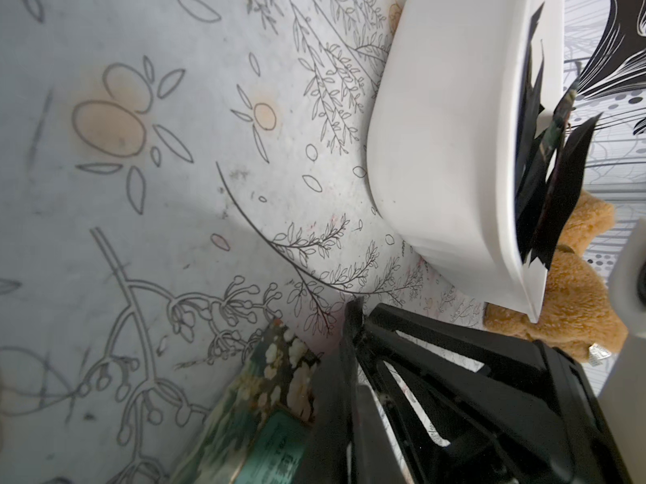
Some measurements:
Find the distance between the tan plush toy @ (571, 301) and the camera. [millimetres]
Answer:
around 305 mm
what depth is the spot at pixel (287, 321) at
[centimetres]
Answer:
around 10.7 cm
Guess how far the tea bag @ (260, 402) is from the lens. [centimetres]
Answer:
around 10.1 cm
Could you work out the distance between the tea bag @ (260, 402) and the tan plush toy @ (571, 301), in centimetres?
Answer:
around 38.2 cm
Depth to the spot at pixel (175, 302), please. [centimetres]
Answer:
around 7.8 cm
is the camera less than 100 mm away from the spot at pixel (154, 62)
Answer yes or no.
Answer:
yes
